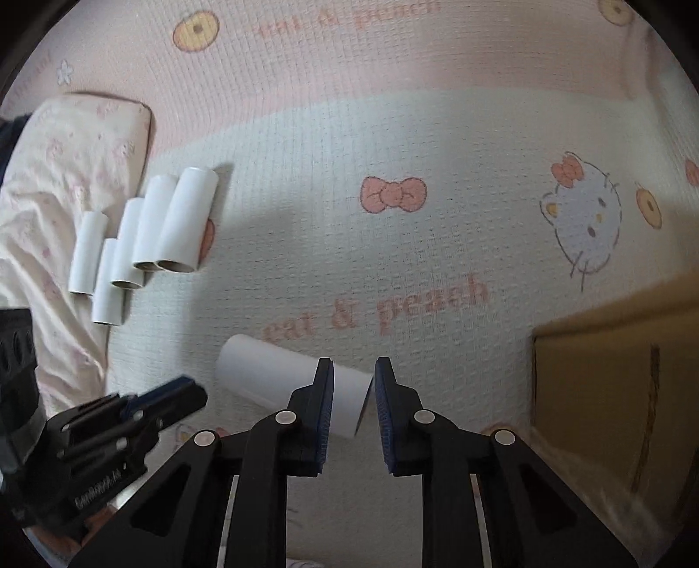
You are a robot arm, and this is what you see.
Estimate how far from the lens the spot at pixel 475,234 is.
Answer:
17.6 centimetres
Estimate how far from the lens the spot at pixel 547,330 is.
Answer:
13.6 centimetres
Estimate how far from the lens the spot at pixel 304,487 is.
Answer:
16.0 centimetres
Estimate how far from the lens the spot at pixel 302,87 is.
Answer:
23.3 centimetres
